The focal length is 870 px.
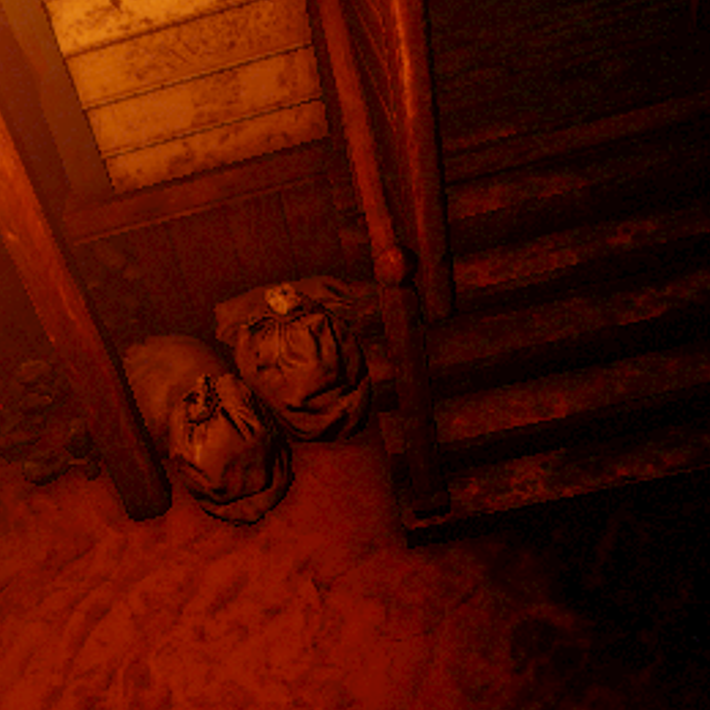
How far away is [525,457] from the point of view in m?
3.51

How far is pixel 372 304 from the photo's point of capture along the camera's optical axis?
3662 millimetres

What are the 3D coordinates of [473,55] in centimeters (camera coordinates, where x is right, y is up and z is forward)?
(54, 138, 477)

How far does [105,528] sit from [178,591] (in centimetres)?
56

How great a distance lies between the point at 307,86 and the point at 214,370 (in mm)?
1277

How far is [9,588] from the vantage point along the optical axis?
11.6 feet

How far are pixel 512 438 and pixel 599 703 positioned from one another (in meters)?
1.10

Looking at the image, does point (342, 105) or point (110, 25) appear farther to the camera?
point (110, 25)

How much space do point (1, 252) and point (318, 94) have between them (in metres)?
3.46

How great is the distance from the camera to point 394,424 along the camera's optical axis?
139 inches

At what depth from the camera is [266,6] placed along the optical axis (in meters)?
3.95

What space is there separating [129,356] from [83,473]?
640mm

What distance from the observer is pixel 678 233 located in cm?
367

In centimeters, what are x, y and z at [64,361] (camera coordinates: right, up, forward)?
(-111, -3, 330)

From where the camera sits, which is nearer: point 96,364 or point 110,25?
point 96,364

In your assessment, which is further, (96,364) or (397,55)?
(96,364)

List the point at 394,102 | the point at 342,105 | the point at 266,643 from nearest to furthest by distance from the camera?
the point at 394,102 → the point at 266,643 → the point at 342,105

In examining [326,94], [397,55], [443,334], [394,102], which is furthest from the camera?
[326,94]

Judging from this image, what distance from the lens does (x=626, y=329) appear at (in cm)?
355

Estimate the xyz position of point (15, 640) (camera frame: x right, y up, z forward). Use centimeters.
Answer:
(-138, -114, 326)

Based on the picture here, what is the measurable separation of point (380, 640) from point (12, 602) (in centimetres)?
163

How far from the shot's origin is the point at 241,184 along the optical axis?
13.7 feet

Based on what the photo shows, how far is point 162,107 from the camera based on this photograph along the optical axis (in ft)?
13.4
